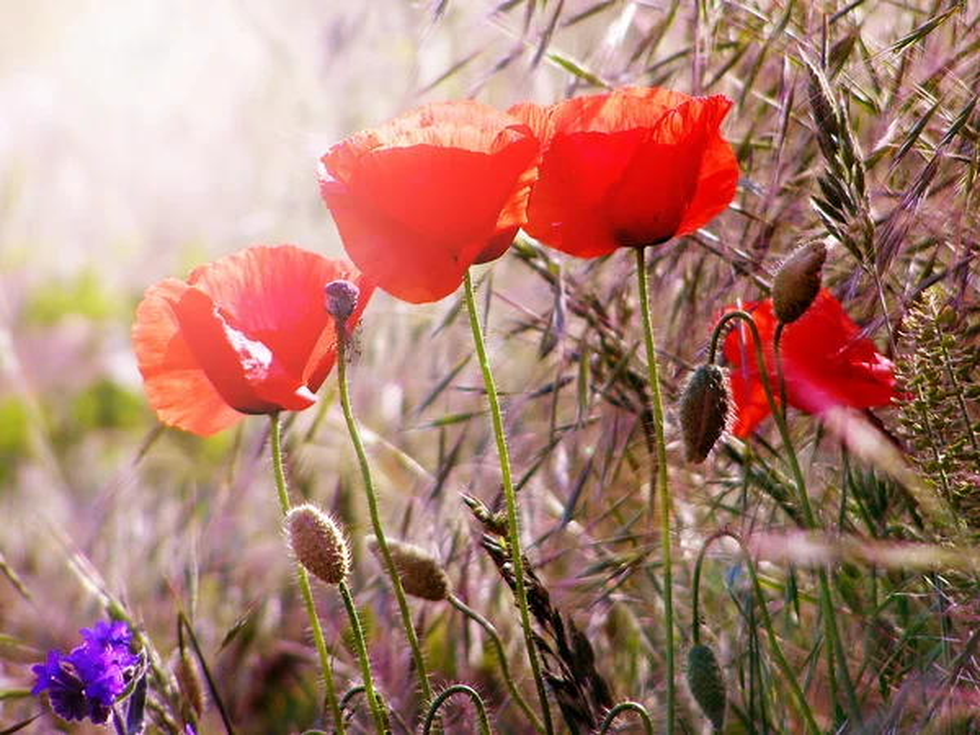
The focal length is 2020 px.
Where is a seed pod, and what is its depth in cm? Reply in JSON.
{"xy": [704, 410], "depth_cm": 44.4}
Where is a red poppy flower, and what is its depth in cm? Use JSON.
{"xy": [240, 337], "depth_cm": 45.0}
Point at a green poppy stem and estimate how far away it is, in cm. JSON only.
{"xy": [809, 520], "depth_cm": 43.0}
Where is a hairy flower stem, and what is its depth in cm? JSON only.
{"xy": [660, 487], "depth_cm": 44.7}
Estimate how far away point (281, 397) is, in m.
0.447
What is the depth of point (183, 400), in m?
0.476
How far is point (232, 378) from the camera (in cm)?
44.8
